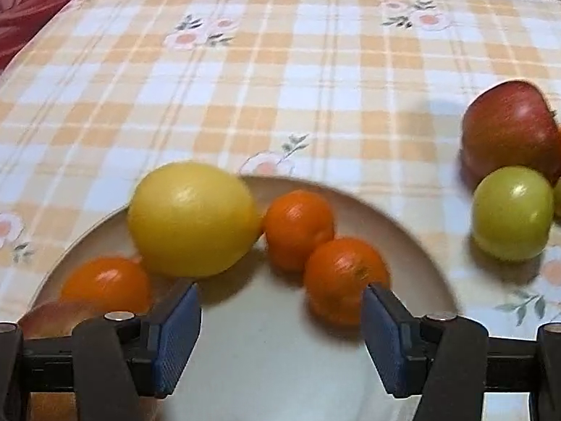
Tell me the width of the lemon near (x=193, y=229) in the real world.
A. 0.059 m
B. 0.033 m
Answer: A.
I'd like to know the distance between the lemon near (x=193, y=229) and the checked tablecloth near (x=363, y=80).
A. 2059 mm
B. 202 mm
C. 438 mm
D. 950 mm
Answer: B.
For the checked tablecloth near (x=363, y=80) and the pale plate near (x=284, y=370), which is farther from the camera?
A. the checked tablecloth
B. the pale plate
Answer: A.
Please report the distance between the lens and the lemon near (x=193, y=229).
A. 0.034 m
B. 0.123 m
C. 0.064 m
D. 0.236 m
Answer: D.
